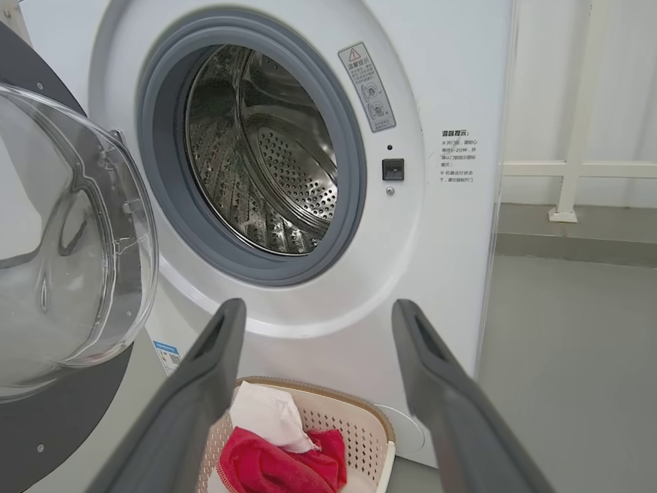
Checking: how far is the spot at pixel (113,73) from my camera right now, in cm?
50.9 centimetres
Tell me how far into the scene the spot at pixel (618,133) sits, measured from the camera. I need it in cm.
120.1 centimetres
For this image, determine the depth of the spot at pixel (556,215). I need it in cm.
121.5 centimetres
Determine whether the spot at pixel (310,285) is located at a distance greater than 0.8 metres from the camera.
no
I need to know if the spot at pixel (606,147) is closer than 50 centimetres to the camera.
no
